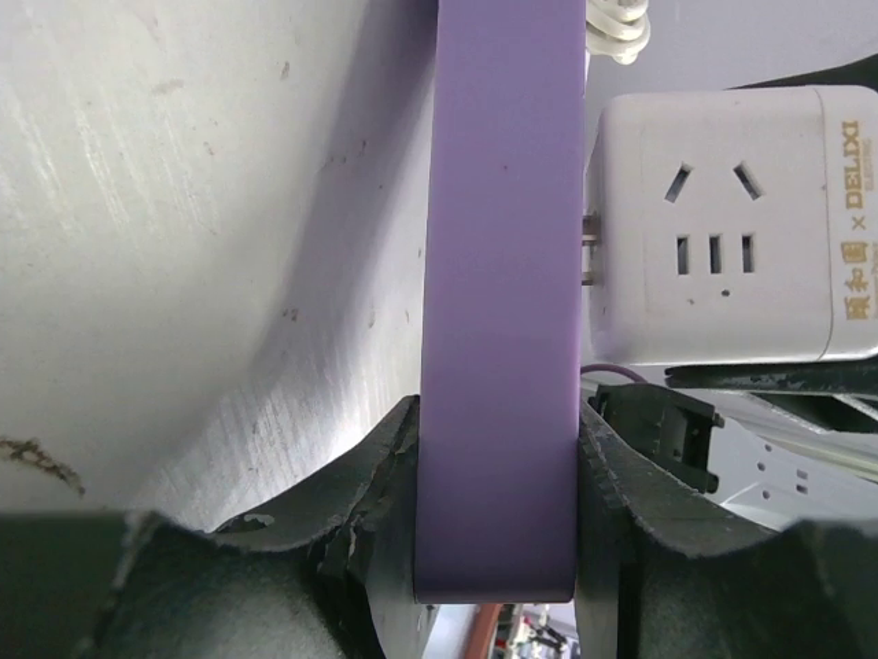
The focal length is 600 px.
Which direction should the purple power strip be nudged, right or left, to bring it sideways toward the cube seen at column 738, row 228 in the picture?
right
Which side edge of the image is the purple power strip not nearer to than the cube seen at column 738, row 228, left or right?
right
